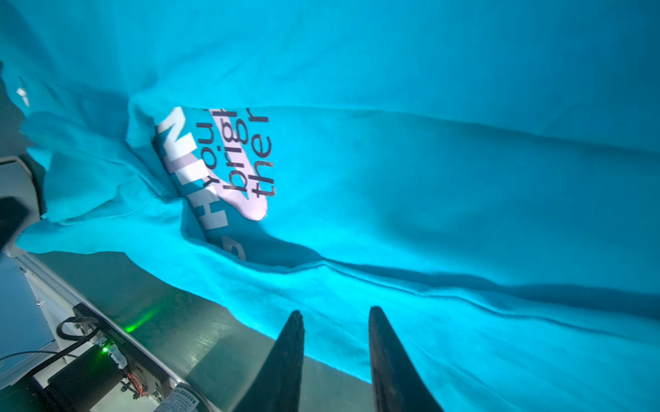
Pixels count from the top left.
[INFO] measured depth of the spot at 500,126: 0.08m
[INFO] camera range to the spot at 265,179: 0.13m
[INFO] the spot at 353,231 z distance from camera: 0.12m
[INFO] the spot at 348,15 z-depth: 0.08m
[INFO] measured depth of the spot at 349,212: 0.12m
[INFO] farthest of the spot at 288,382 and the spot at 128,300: the spot at 128,300
